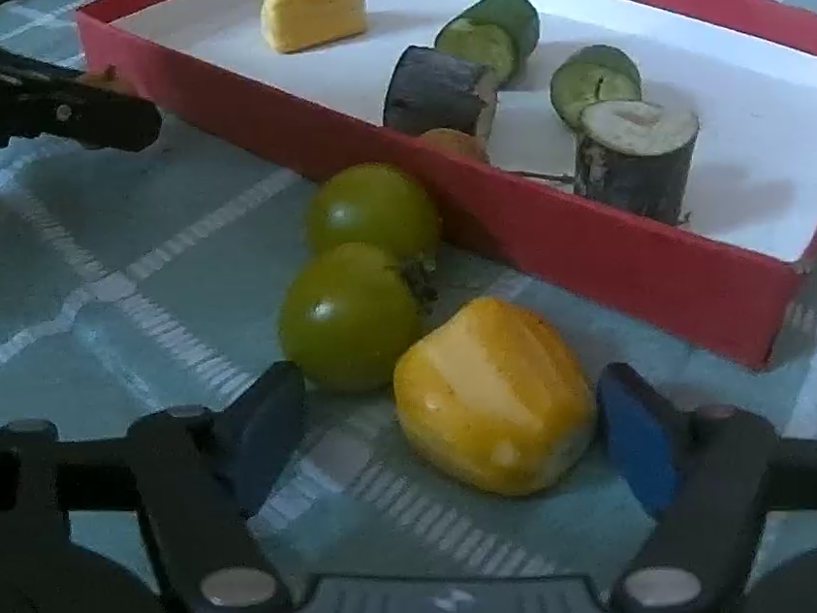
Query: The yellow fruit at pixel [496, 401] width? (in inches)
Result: 1.5
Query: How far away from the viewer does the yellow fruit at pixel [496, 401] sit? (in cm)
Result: 13.9
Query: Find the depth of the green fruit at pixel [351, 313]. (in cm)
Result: 15.2
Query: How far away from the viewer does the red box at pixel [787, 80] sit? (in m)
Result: 0.297
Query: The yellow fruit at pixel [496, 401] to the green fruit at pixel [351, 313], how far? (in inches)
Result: 1.4
